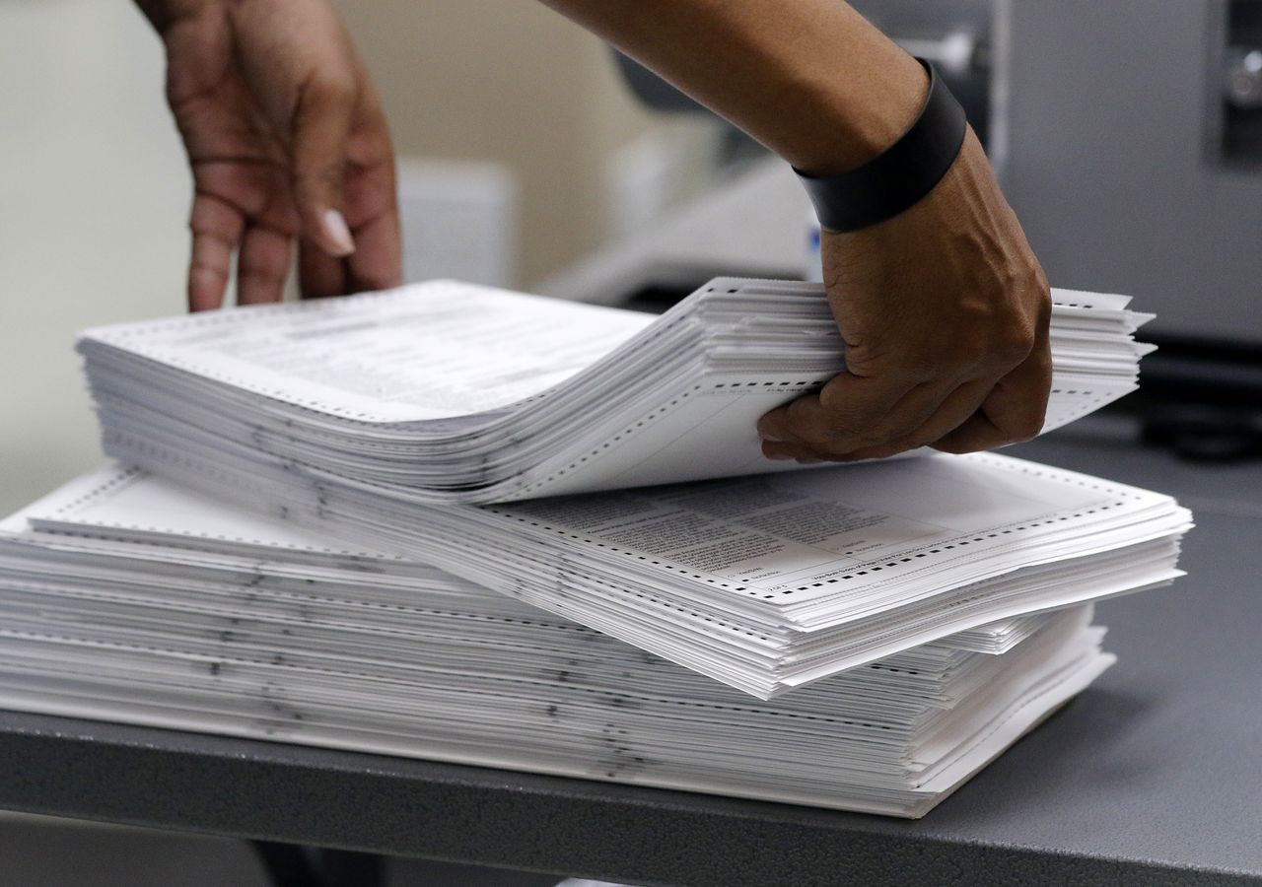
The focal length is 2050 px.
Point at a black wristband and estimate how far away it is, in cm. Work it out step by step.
Location: (893, 167)
Edge pixels: (823, 228), (963, 108)
Apparent size = √((963 - 823)² + (228 - 108)²) = 184 px
True size ≈ 6.6 cm
Depth = focal length × true size / apparent size = 2050 × 6.6 / 184 = 73.5 cm
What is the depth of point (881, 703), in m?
0.765
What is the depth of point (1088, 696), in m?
0.863
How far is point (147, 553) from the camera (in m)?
0.845
